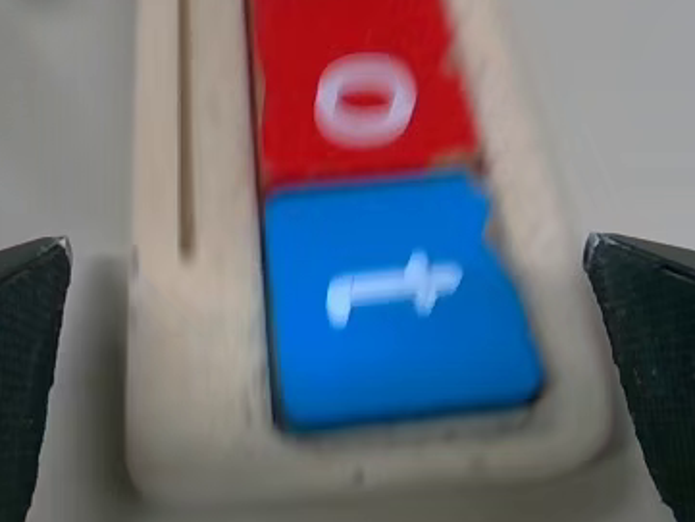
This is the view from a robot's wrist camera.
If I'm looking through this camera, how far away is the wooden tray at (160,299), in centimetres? 10.4cm
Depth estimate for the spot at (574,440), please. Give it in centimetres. 9.8cm
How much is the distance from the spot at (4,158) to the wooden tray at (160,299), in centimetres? 3.9cm
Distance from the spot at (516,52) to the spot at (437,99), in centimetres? 2.2cm
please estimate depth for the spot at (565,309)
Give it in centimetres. 10.4cm
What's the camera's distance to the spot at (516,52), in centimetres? 12.4cm
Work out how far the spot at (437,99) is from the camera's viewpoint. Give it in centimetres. 11.1cm
